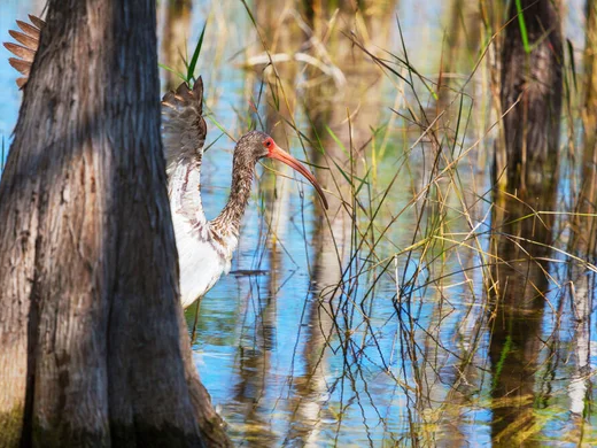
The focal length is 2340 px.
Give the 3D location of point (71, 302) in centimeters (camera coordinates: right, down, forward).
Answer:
(-83, 29, 861)

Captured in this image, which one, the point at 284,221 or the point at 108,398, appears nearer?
the point at 108,398

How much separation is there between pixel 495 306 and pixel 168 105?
3.91m

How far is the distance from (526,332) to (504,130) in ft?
26.1

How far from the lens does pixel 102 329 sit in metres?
8.72

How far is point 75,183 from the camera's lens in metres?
8.66

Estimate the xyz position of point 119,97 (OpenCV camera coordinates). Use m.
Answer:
(-0.67, -0.48, 8.80)

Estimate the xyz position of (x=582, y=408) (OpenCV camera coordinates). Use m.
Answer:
(1.44, 0.93, 11.86)

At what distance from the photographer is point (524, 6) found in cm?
2195

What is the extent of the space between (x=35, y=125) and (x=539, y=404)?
13.3 ft

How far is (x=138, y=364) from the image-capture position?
8880 millimetres

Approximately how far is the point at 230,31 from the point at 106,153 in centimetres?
2601

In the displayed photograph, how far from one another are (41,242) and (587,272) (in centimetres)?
937

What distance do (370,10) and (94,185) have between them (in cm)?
3398

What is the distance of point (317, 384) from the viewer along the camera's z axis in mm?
12204

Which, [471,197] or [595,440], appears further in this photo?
[471,197]

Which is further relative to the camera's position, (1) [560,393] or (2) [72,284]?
(1) [560,393]

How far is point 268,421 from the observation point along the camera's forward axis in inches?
435

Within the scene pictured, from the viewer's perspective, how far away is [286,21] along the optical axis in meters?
43.8

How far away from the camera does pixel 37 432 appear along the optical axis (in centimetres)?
872

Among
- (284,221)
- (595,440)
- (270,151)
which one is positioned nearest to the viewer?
(595,440)

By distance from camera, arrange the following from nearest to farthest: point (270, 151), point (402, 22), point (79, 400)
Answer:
point (79, 400) → point (270, 151) → point (402, 22)

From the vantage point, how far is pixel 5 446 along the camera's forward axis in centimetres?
882
